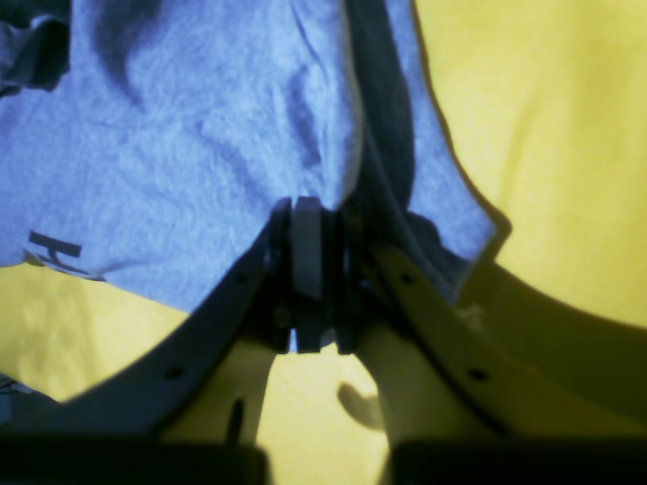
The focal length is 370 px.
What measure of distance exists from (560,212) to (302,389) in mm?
110

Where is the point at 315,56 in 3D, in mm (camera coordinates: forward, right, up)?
(115, -3, 58)

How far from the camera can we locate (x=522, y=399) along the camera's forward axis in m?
0.054

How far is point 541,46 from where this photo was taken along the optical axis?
0.325 ft

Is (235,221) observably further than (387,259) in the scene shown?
Yes

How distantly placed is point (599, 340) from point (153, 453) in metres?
0.111

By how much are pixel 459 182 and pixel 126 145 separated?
0.144m

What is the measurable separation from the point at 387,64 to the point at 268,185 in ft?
0.187

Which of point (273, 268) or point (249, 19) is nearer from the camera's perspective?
point (273, 268)

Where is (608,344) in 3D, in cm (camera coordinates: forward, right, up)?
(9.9, 7.7, -2.7)

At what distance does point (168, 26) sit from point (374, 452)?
18.7 centimetres

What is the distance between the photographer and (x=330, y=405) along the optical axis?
14.3 cm

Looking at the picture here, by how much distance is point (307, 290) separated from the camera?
9.5cm

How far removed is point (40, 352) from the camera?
248 millimetres

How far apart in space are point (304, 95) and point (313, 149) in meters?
0.018

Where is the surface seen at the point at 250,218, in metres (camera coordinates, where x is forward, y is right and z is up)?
(0.139, -0.028, 0.009)

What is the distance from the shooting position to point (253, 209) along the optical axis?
138mm

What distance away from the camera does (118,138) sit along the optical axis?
0.553ft

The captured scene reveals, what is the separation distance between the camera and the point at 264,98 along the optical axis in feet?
0.431

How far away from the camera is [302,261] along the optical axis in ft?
0.312
